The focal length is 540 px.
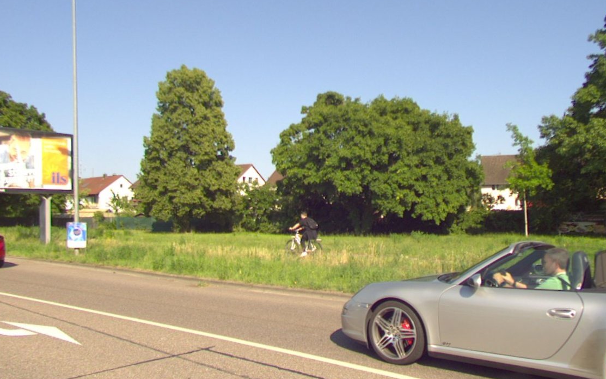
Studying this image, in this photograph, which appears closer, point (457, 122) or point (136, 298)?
point (136, 298)

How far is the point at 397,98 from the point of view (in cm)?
3926

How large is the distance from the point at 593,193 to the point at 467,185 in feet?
26.0

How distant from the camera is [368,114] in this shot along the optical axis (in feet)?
118

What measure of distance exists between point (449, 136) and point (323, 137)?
8.54 m

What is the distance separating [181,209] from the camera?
154ft

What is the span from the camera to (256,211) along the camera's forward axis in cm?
5202

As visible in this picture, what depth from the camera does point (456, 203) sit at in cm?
3690

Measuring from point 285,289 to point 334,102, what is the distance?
3269cm

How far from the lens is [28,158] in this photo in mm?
24892

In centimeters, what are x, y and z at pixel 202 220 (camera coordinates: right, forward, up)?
(-965, 5235, -292)

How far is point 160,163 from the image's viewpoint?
5205cm

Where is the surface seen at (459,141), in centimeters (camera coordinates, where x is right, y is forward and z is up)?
(1065, 3688, 316)

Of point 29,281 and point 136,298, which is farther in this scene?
point 29,281

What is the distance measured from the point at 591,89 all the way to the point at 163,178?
32956 mm

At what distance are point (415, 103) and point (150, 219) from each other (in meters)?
27.4

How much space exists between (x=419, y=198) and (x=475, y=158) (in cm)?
675

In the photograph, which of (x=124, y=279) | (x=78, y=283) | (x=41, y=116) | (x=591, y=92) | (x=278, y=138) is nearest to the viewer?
(x=78, y=283)

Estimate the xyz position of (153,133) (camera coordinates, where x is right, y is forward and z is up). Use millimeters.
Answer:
(-13521, 49486, 4927)

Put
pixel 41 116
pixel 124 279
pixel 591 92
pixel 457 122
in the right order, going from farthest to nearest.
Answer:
pixel 41 116
pixel 457 122
pixel 591 92
pixel 124 279

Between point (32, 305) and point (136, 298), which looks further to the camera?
point (136, 298)

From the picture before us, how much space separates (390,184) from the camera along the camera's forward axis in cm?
3610

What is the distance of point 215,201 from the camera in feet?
158
